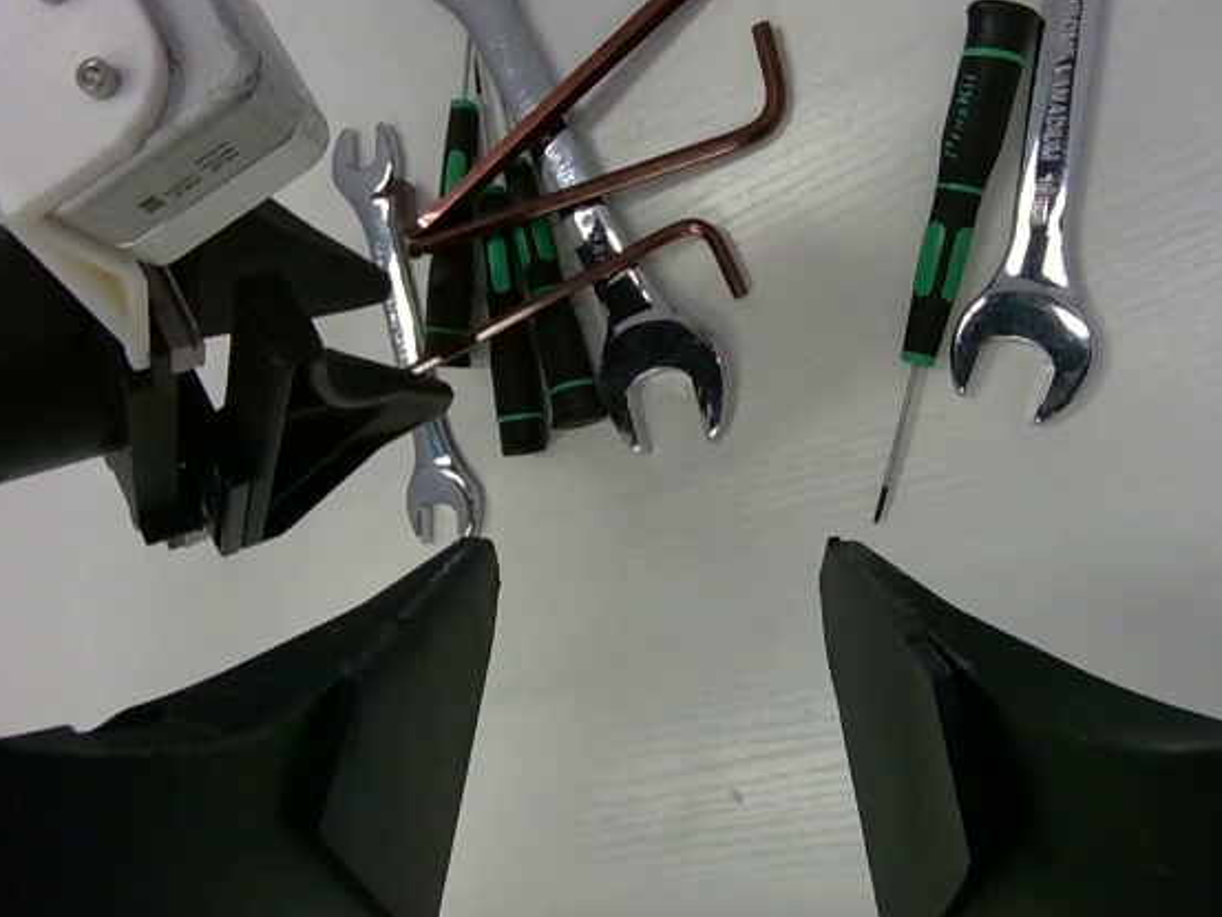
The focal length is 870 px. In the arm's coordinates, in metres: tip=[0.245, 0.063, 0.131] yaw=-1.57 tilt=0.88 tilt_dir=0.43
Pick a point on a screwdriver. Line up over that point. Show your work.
Screwdriver: pixel (1004, 29)
Spot straight below the gripper: (856, 474)
Offset right in the picture ≈ 0.041 m
Offset up in the picture ≈ 0.119 m
Picture right, in the arm's axes = (cos(yaw), sin(yaw)) = (cos(-1.57), sin(-1.57)) = (0.001, -1.000)
Picture up, in the arm's axes = (-sin(yaw), cos(yaw)) = (1.000, 0.001)
Move = offset right × picture right + offset up × picture up = 0.041 × (0.001, -1.000) + 0.119 × (1.000, 0.001) = (0.119, -0.041) m
Goal = tip + move = (0.245, 0.063) + (0.119, -0.041) = (0.364, 0.022) m
Distance to move = √(0.119² + (-0.041)²) = 0.126 m
Lined up already (within 0.02 m)? 0.126 ≥ 0.02, so no
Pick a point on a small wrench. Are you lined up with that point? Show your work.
Small wrench: pixel (1028, 306)
Spot straight below the gripper: (856, 474)
Offset right in the picture ≈ 0.047 m
Offset up in the picture ≈ 0.048 m
Picture right, in the arm's axes = (cos(yaw), sin(yaw)) = (cos(-1.57), sin(-1.57)) = (0.001, -1.000)
Picture up, in the arm's axes = (-sin(yaw), cos(yaw)) = (1.000, 0.001)
Move = offset right × picture right + offset up × picture up = 0.047 × (0.001, -1.000) + 0.048 × (1.000, 0.001) = (0.048, -0.047) m
Goal = tip + move = (0.245, 0.063) + (0.048, -0.047) = (0.293, 0.016) m
Distance to move = √(0.048² + (-0.047)²) = 0.067 m
Lined up (within 0.02 m)? 0.067 ≥ 0.02, so no
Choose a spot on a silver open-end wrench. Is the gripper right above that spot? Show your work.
Silver open-end wrench: pixel (438, 482)
Spot straight below the gripper: (856, 474)
Offset right in the picture ≈ -0.162 m
Offset up in the picture ≈ -0.010 m
Picture right, in the arm's axes = (cos(yaw), sin(yaw)) = (cos(-1.57), sin(-1.57)) = (0.001, -1.000)
Picture up, in the arm's axes = (-sin(yaw), cos(yaw)) = (1.000, 0.001)
Move = offset right × picture right + offset up × picture up = -0.162 × (0.001, -1.000) + (-0.010) × (1.000, 0.001) = (-0.010, 0.162) m
Goal = tip + move = (0.245, 0.063) + (-0.010, 0.162) = (0.235, 0.225) m
Distance to move = √((-0.010)² + 0.162²) = 0.162 m
Lined up (within 0.02 m)? 0.162 ≥ 0.02, so no
